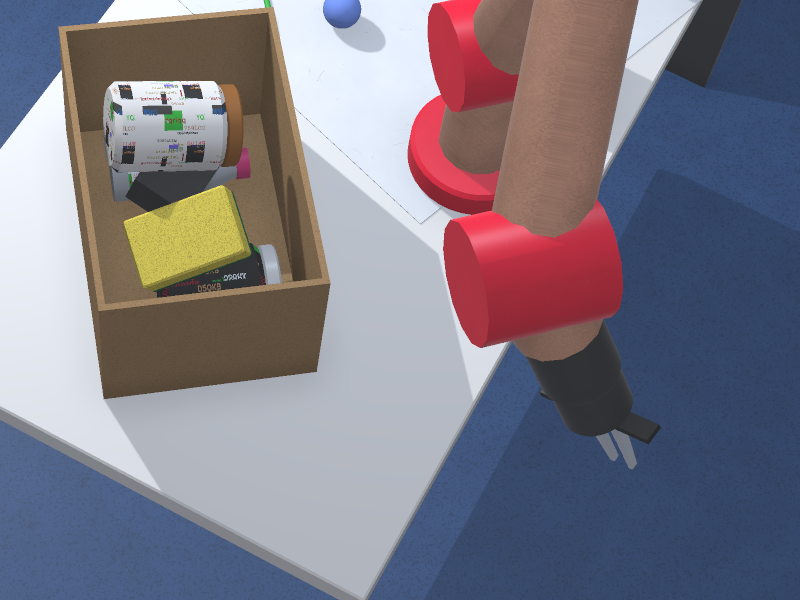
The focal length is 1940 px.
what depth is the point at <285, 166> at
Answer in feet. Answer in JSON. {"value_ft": 6}
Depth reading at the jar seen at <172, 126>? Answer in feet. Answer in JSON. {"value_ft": 6}
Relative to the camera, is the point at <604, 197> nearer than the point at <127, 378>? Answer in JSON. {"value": false}
